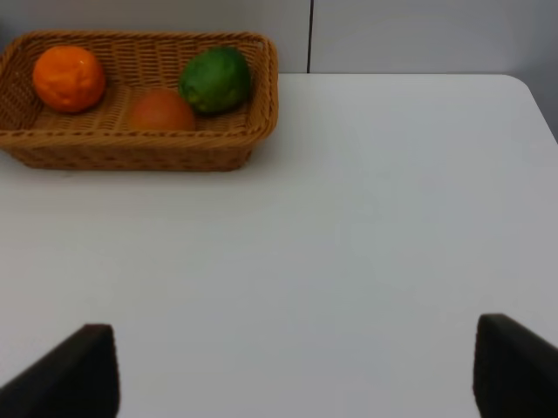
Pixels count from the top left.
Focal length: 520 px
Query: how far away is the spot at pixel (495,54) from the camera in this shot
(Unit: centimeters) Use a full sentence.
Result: The z-distance from the camera to the spot at pixel (495,54) is 71 cm.
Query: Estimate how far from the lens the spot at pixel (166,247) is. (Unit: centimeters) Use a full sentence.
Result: The distance between the lens and the spot at pixel (166,247) is 50 cm.
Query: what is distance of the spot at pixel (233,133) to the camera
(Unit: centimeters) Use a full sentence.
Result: The z-distance from the camera to the spot at pixel (233,133) is 52 cm.
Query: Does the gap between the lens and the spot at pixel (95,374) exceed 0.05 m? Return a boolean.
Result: true
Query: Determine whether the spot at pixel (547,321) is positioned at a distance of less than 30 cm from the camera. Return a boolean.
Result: false
